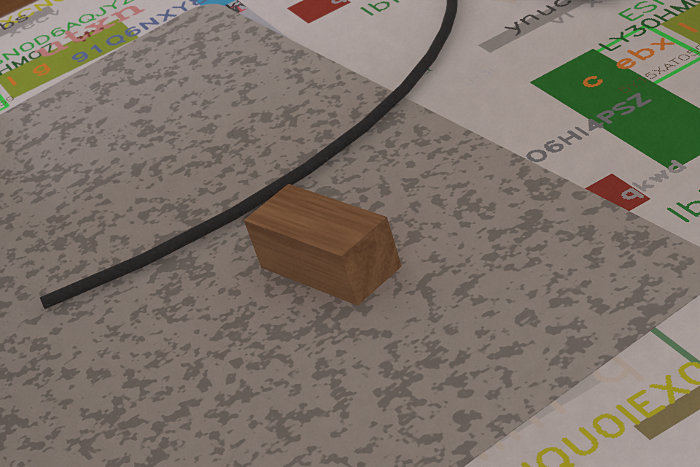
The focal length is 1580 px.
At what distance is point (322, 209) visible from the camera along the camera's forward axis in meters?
0.589

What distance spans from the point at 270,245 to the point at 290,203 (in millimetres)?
18

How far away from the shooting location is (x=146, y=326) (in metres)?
0.599

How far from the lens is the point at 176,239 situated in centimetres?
63.2

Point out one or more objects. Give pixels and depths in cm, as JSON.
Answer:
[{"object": "block", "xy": [324, 243], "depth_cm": 57.1}]

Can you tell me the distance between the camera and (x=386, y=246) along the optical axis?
0.578 m

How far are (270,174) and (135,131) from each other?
0.294 ft

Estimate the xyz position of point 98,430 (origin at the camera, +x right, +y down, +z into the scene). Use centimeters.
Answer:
(-8.8, 6.9, 55.6)

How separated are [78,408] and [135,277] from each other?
7.4 cm

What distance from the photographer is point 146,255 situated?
62.9cm

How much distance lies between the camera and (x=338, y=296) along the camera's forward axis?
22.87 inches

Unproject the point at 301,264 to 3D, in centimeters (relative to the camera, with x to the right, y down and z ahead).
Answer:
(-1.8, 1.1, 58.6)

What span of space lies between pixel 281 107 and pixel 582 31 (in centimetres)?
13.7

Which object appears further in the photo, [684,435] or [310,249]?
[310,249]

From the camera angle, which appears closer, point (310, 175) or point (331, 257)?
point (331, 257)

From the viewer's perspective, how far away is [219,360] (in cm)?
57.1

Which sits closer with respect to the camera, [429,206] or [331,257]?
[331,257]

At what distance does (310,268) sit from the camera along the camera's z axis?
22.97 inches
